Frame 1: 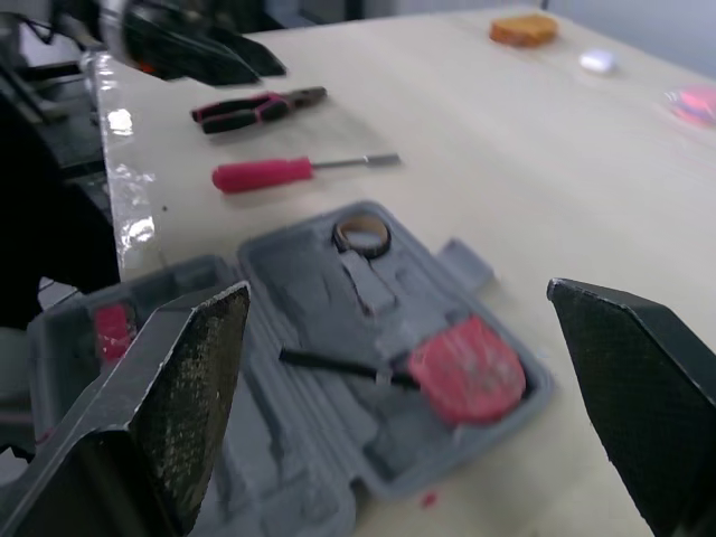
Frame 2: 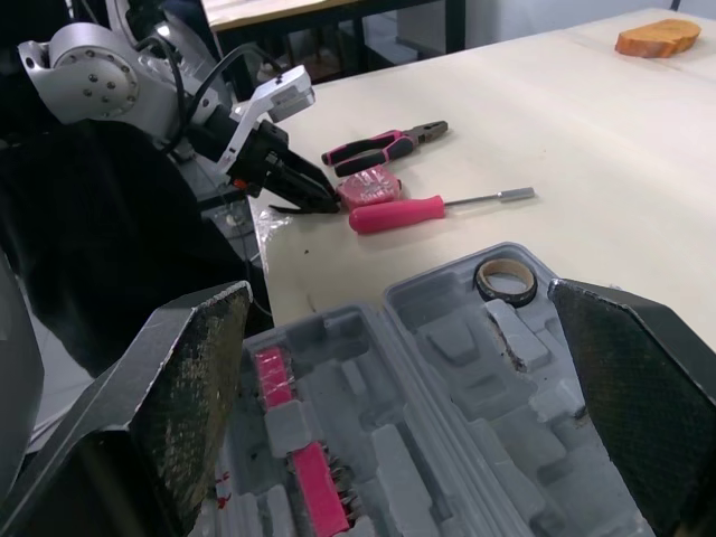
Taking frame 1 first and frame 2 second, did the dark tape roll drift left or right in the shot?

right

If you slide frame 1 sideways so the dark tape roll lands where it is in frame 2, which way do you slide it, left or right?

right

